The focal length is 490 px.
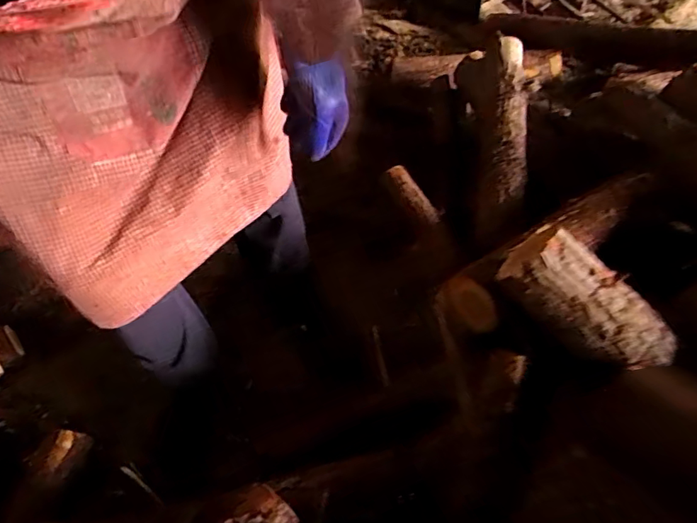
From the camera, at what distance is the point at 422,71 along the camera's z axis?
5.222 feet

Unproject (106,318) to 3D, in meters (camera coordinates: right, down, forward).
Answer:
(-0.312, 0.073, 0.628)

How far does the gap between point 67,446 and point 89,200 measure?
52.4cm

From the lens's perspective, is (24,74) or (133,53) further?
(133,53)

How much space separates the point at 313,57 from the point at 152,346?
0.50 meters

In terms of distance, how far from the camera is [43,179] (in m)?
0.49

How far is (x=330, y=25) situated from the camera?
0.48 metres

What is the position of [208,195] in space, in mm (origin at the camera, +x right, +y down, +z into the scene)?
(-191, -90, 667)

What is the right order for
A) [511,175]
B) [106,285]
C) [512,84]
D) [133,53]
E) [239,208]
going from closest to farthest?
[133,53] → [106,285] → [239,208] → [511,175] → [512,84]

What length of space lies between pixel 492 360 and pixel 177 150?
536mm

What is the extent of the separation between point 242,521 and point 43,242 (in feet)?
1.24

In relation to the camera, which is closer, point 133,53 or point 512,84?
point 133,53

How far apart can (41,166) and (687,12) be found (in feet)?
7.43

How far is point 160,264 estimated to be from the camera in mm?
650

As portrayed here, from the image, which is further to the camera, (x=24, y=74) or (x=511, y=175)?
(x=511, y=175)

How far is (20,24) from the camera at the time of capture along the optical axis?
0.889 ft

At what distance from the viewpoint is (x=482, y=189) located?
3.915ft

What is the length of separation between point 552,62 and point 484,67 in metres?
0.35

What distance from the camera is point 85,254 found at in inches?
21.46

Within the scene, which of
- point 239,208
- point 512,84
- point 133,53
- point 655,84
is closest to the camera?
point 133,53

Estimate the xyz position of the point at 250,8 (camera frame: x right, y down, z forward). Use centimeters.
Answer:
(-11.1, -28.6, 55.7)

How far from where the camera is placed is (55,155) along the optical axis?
1.621 ft

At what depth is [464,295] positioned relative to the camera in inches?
32.24
